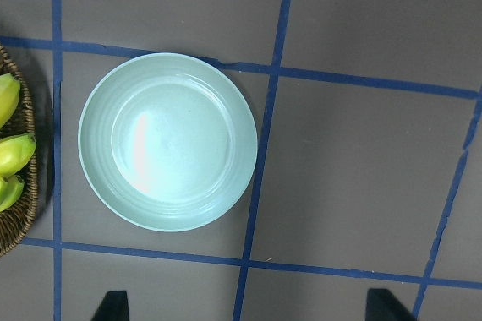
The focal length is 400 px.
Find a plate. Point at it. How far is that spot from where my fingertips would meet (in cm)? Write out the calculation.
Where the fingertips would meet: at (246, 297), depth ~ 15.9 cm
Plate: at (167, 131), depth ~ 44.8 cm
Ahead = object depth - fingertip depth = 44.8 - 15.9 = 28.9 cm
Right of the fingertips ~ -6.9 cm
Down from the fingertips ~ -11.9 cm
Total distance = sqrt(ahead**2 + right**2 + down**2) = sqrt(28.9**2 + (-6.9)**2 + (-11.9)**2) = 32.0 cm
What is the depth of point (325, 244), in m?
0.499
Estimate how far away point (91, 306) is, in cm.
52.5
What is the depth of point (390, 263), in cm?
50.9
